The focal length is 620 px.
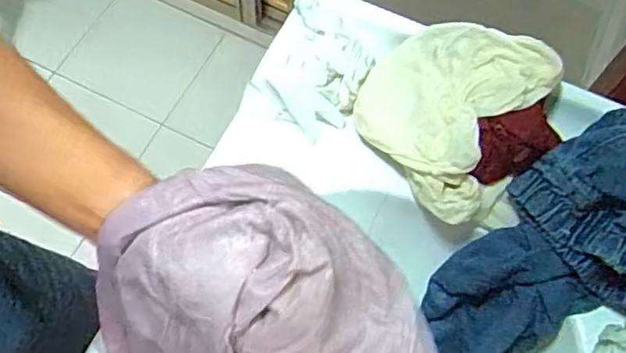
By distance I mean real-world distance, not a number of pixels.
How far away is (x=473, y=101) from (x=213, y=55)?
1189mm

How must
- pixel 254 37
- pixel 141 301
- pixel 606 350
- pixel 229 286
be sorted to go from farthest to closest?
pixel 254 37
pixel 606 350
pixel 141 301
pixel 229 286

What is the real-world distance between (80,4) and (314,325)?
1.538m

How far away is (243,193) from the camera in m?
0.315

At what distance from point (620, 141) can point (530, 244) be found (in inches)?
4.19

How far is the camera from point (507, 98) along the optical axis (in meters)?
0.510

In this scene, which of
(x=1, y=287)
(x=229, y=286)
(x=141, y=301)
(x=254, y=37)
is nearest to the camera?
(x=229, y=286)

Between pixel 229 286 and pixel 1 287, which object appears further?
pixel 1 287

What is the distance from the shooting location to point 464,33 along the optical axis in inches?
20.74

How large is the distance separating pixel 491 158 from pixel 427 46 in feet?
0.369

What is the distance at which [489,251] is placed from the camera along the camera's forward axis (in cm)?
53.0

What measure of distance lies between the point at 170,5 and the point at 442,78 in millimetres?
1197

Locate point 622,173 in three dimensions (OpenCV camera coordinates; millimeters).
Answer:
(234, -2, 467)

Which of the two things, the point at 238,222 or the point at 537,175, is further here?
the point at 537,175

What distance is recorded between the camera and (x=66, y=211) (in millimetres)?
336

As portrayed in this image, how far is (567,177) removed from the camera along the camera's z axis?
0.486m

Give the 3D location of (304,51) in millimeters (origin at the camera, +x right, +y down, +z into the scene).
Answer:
(-8, -112, 551)

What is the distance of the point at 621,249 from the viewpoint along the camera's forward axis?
1.557 feet

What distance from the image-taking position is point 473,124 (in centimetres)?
51.1

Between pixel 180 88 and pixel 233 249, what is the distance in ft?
4.630

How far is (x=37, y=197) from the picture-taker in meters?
0.335

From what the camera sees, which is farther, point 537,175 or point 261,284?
point 537,175

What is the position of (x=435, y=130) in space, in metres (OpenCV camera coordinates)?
(0.103, -0.039, 0.522)
